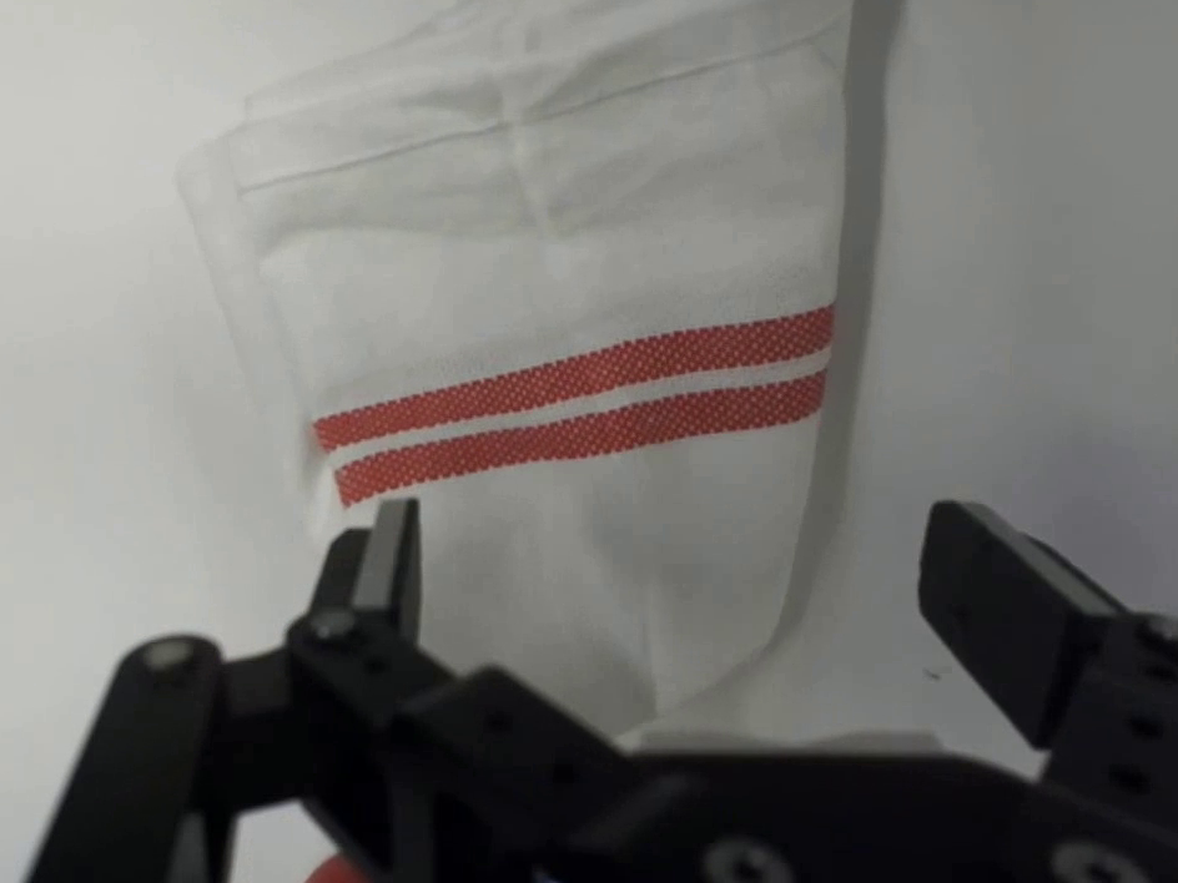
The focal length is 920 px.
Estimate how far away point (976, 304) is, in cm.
20.7
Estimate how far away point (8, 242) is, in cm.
24.8
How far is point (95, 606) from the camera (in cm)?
28.0
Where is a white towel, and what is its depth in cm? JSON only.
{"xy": [518, 211], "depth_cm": 20.1}
